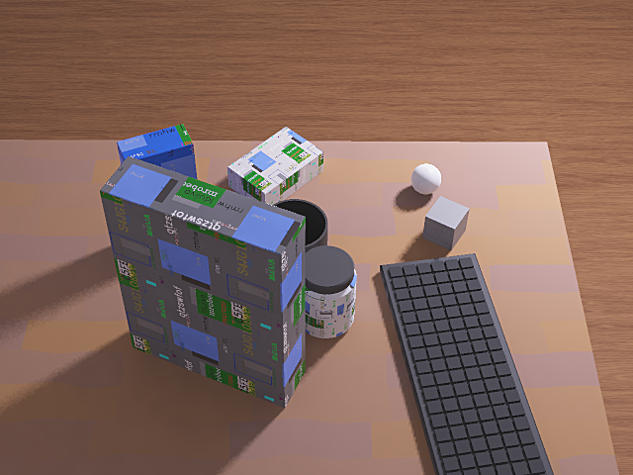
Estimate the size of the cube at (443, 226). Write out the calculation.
Real size ≈ 6.2 cm
Edge pixels: (436, 244), (454, 202)
Size in pixels = sqrt((454 - 436)^2 + (244 - 202)^2) = 46 px
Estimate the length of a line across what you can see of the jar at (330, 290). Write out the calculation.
Real size ≈ 11.8 cm
Edge pixels: (330, 245), (330, 337)
Size in pixels = 337 - 245 = 92 px
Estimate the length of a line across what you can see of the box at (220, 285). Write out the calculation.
Real size ≈ 22.7 cm
Edge pixels: (112, 249), (305, 315)
Size in pixels = sqrt((305 - 112)^2 + (315 - 249)^2) = 204 px
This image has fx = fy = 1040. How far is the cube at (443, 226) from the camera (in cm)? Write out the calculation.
Distance = focal length * real size / size in pixels = 1040 * 6.2 / 46 = 140.2 cm
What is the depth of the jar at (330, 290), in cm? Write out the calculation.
Distance = focal length * real size / size in pixels = 1040 * 11.8 / 92 = 133.4 cm
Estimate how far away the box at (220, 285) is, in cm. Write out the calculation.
Distance = focal length * real size / size in pixels = 1040 * 22.7 / 204 = 115.7 cm
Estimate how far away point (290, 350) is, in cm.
117.5
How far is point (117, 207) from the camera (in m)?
1.09
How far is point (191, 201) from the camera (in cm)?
107.2
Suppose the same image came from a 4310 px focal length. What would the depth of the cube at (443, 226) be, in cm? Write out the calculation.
Distance = focal length * real size / size in pixels = 4310 * 6.2 / 46 = 580.9 cm
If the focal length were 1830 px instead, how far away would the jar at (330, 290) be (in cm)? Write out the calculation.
Distance = focal length * real size / size in pixels = 1830 * 11.8 / 92 = 234.7 cm
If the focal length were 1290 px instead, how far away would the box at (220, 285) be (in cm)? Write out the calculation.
Distance = focal length * real size / size in pixels = 1290 * 22.7 / 204 = 143.5 cm
